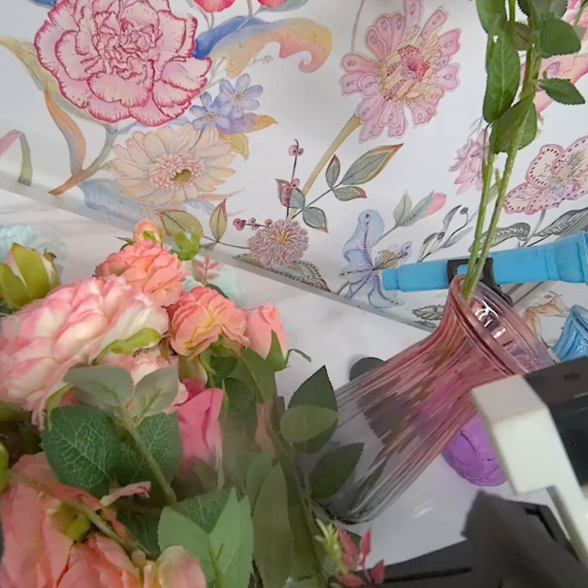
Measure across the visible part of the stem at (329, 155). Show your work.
Actual span ≈ 10.8 cm
Endpoints: (302, 192), (358, 117)
Span in the image = √((358 - 302)² + (192 - 117)²) = 94 px
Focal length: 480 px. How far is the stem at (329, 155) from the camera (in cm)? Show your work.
Distance from the camera = focal length × actual span / span in the image = 480 × 10.8 / 94 = 55.1 cm
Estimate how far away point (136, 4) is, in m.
0.43
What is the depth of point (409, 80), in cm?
55.0
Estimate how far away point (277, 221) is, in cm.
64.3
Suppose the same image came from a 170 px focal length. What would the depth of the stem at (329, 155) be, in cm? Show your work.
Distance from the camera = focal length × actual span / span in the image = 170 × 10.8 / 94 = 19.5 cm
